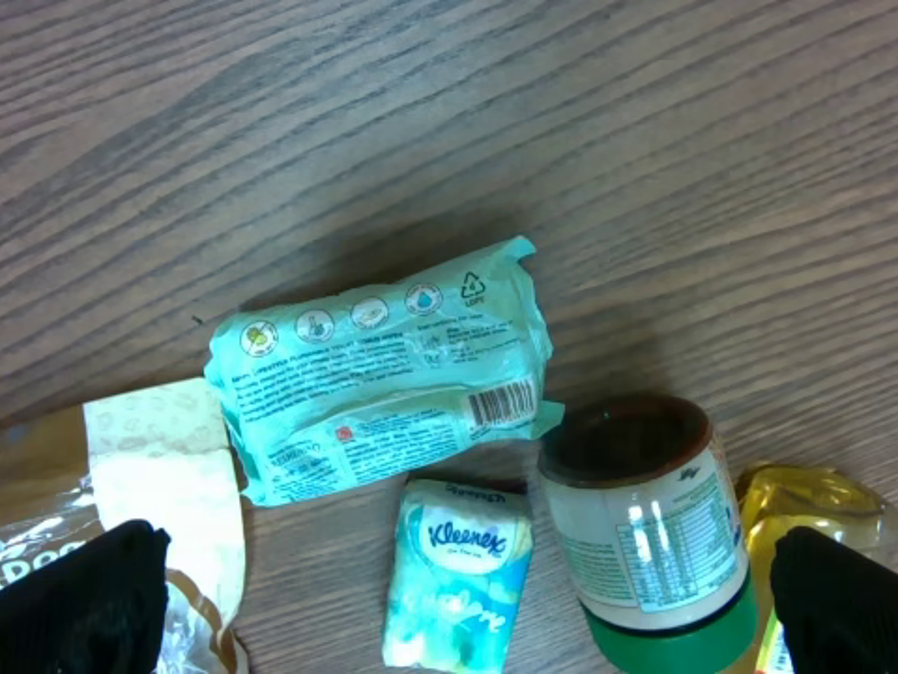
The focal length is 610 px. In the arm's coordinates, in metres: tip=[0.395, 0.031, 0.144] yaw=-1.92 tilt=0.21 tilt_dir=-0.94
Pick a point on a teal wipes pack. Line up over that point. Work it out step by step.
Teal wipes pack: at (463, 534)
Where the gripper would land: (444, 343)
Offset right in the image ~ 0.006 m
Offset up in the image ~ -0.074 m
Image right, in the arm's axes = (cos(yaw), sin(yaw)) = (cos(-1.92), sin(-1.92)) = (-0.342, -0.940)
Image up, in the arm's axes = (-sin(yaw), cos(yaw)) = (0.940, -0.342)
Move = offset right * image right + offset up * image up = 0.006 * (-0.342, -0.940) + (-0.074) * (0.940, -0.342) = (-0.072, 0.020) m
New position = tip + move = (0.395, 0.031) + (-0.072, 0.020) = (0.323, 0.051) m
Distance to move = sqrt((-0.072)**2 + 0.020**2) = 0.075 m
Lined up already (within 0.02 m)? 0.075 >= 0.02, so no
